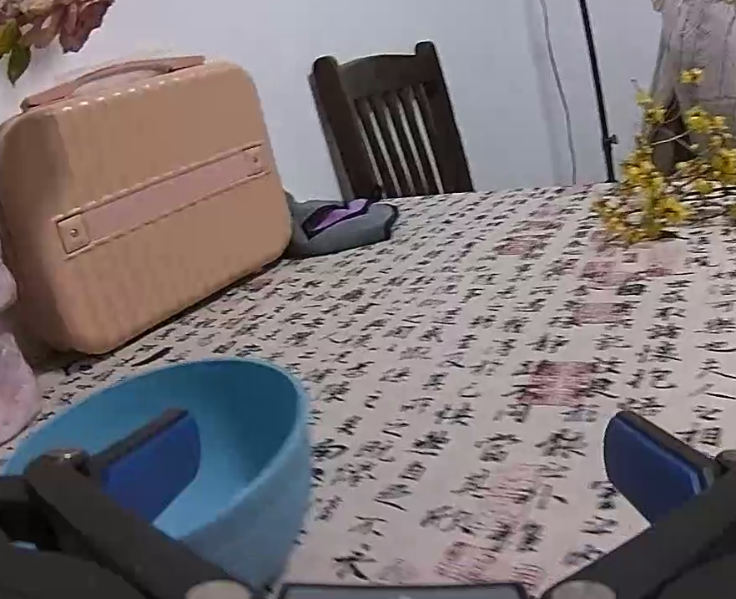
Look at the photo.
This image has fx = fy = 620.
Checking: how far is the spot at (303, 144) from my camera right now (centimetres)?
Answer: 102.9 centimetres
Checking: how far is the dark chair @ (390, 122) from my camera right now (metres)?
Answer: 1.199 metres
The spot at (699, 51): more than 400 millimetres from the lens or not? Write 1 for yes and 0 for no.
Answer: 1
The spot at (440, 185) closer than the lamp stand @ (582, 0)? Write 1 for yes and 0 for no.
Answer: 1
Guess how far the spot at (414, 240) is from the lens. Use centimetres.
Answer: 71.4 centimetres
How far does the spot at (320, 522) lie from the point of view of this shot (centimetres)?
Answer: 29.3 centimetres
